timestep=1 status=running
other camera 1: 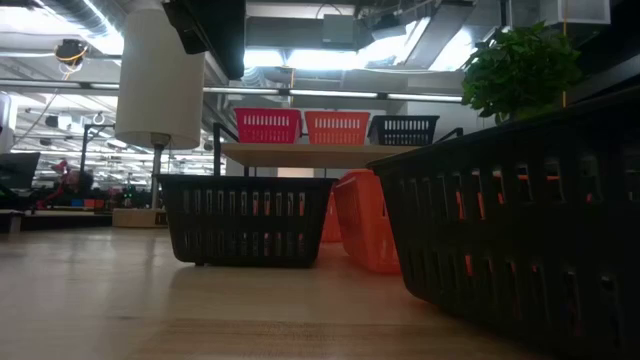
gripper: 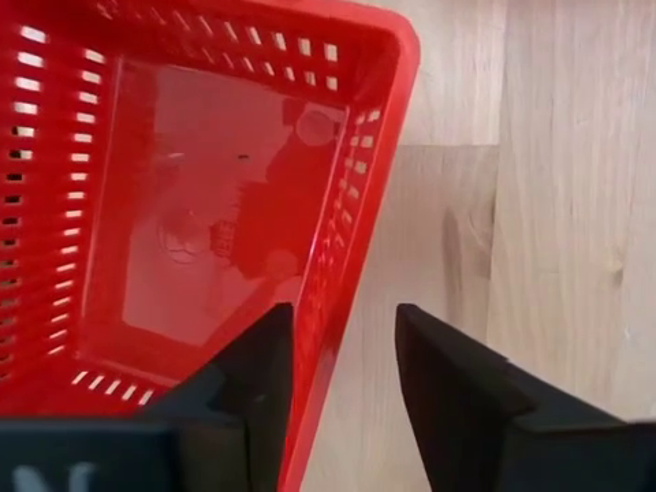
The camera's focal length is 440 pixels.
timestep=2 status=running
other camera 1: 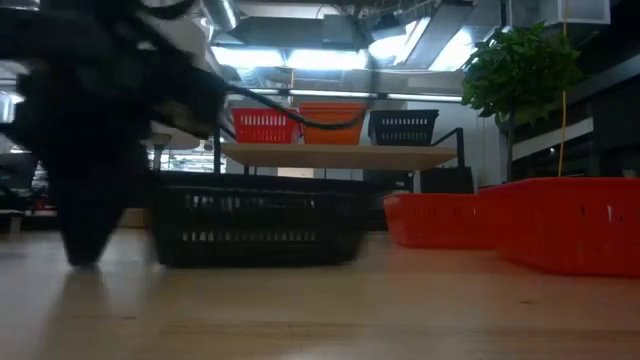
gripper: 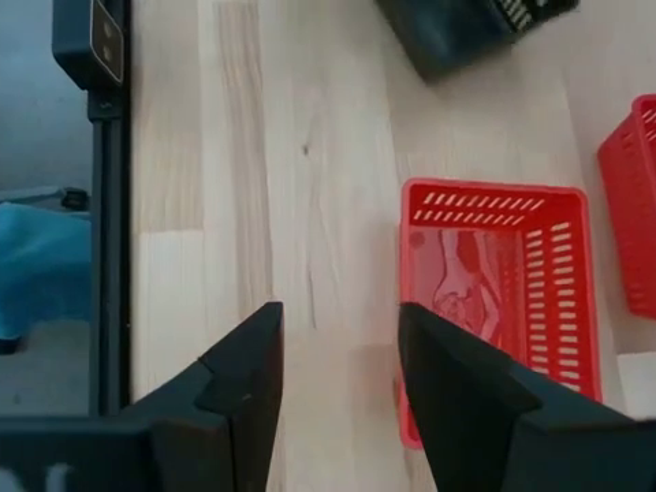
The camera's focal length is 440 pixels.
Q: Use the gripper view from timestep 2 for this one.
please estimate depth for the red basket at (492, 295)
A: About 0.317 meters
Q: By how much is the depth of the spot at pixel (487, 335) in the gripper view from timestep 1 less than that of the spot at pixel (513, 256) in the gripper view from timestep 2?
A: 0.149 meters
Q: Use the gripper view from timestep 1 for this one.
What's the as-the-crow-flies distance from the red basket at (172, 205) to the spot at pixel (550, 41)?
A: About 0.145 meters
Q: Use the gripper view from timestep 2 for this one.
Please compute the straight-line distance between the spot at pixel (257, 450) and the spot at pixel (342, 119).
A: About 0.290 meters
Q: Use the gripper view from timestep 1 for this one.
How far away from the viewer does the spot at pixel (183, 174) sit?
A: About 0.163 meters
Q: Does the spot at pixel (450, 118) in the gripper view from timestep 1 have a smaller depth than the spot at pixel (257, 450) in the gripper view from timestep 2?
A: No
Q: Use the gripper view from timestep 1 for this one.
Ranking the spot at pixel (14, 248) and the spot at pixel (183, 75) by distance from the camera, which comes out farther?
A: The spot at pixel (183, 75)
